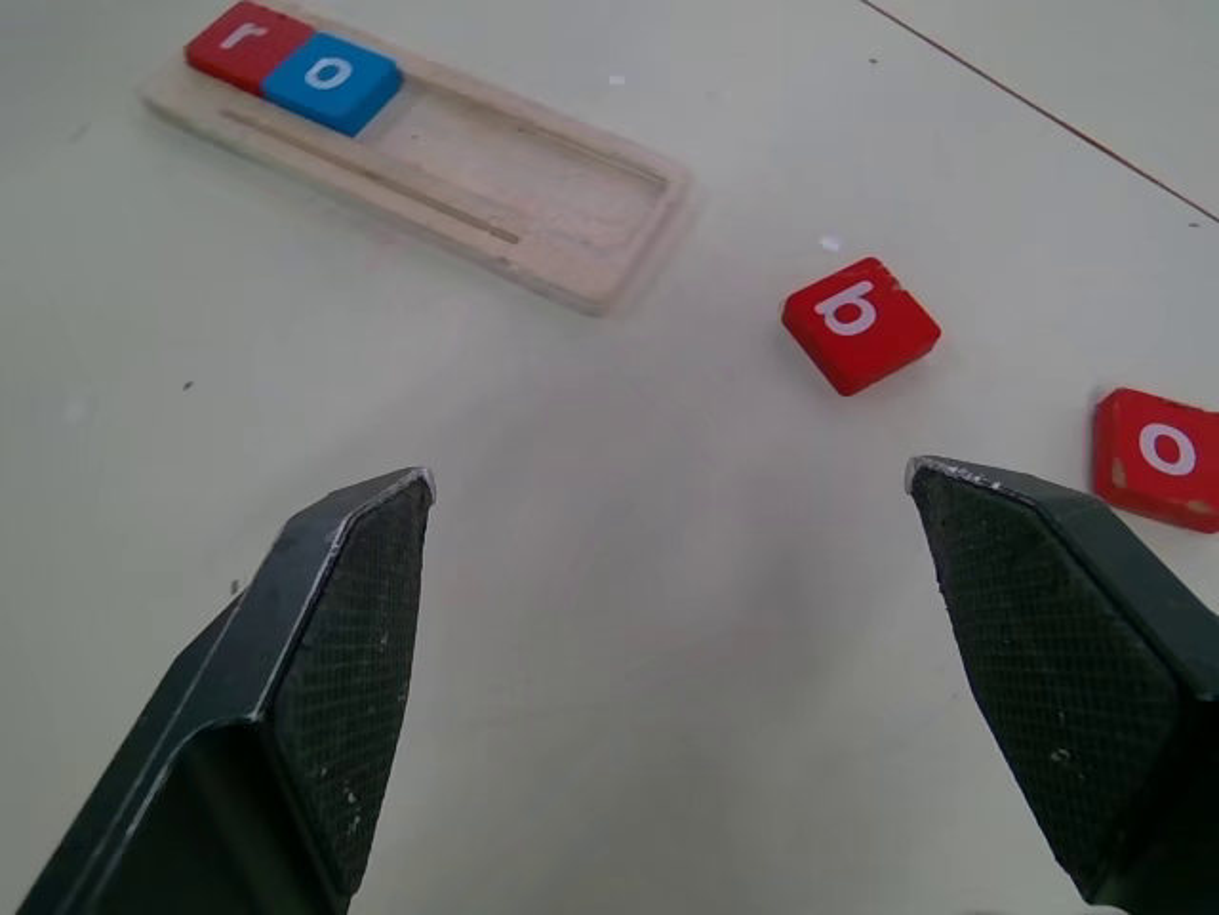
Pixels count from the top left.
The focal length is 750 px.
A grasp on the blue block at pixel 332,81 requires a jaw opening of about 35 millimeters.
